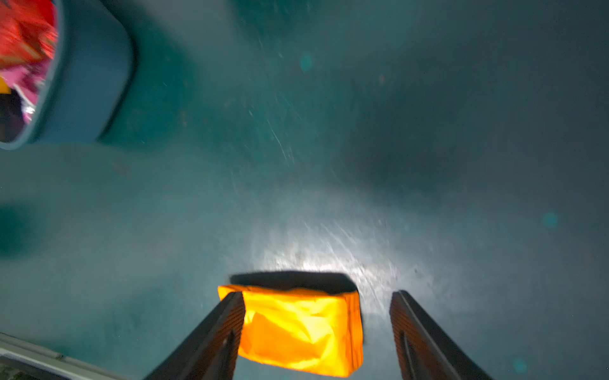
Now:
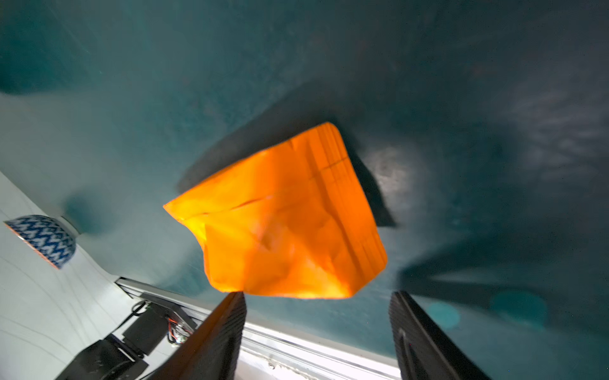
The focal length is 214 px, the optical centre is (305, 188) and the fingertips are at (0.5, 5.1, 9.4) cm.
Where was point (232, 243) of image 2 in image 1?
[280, 331]
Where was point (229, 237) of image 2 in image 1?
[278, 326]
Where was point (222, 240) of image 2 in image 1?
[271, 327]
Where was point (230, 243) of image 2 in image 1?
[278, 330]
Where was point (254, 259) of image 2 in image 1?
[299, 346]
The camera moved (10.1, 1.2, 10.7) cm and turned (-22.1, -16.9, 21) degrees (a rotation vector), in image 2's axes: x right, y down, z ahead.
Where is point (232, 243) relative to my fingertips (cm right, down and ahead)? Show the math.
Match in image 1: (280, 331)
Lens distortion: small
Corrected for the turn = (280, 331) rotated by (22.1, 16.9, -21) degrees = (375, 225)
Shift in x = 375 - 232 = 143 px
Pixels from centre = 375 - 305 = 70 px
Depth = (focal length * move right - pixels from centre * move ahead) / shift = (214 * 10.1 - 70 * 10.7) / 143 = (2161.4 - 749) / 143 = 1412.4 / 143 = 9.9 cm
Right of the camera = (x - centre x) * depth / focal length = (232 - 305) * 9.9 / 214 = -3.4 cm
Down from the camera = (y - centre y) * depth / focal length = (243 - 188) * 9.9 / 214 = 2.5 cm
From the fingertips = (right, down, depth) - fingertips = (-3.4, 2.5, 9.9) - (0.5, 5.1, 9.4) = (-3.9, -2.6, 0.5) cm
Would closing now pinch that exact spot? no
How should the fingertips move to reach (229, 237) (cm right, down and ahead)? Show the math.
Match in image 1: (278, 326)
Lens distortion: small
Corrected for the turn = (278, 326) rotated by (22.1, 16.9, -21) degrees = (372, 222)
Shift in x = 372 - 229 = 143 px
Pixels from centre = 372 - 305 = 67 px
Depth = (focal length * move right - pixels from centre * move ahead) / shift = (214 * 10.1 - 67 * 10.7) / 143 = (2161.4 - 716.9) / 143 = 1444.5 / 143 = 10.1 cm
Right of the camera = (x - centre x) * depth / focal length = (229 - 305) * 10.1 / 214 = -3.6 cm
Down from the camera = (y - centre y) * depth / focal length = (237 - 188) * 10.1 / 214 = 2.3 cm
From the fingertips = (right, down, depth) - fingertips = (-3.6, 2.3, 10.1) - (0.5, 5.1, 9.4) = (-4.1, -2.8, 0.7) cm
Would closing now pinch that exact spot? no
